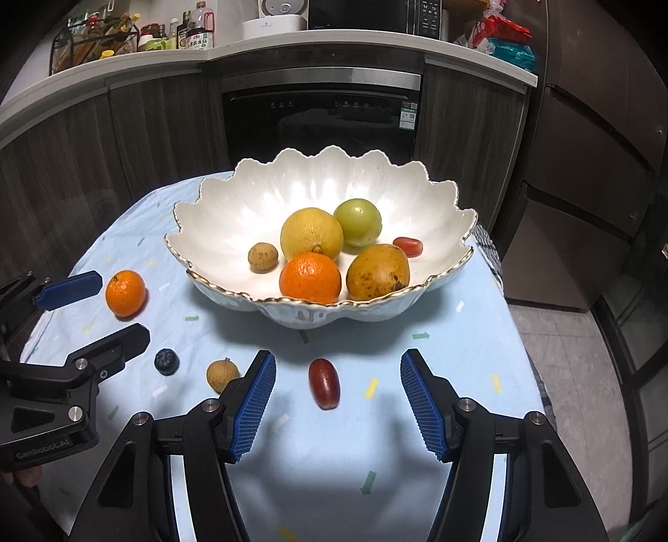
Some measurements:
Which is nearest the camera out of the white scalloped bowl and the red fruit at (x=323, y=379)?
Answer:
the red fruit
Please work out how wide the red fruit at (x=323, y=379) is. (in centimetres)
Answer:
about 1.8cm
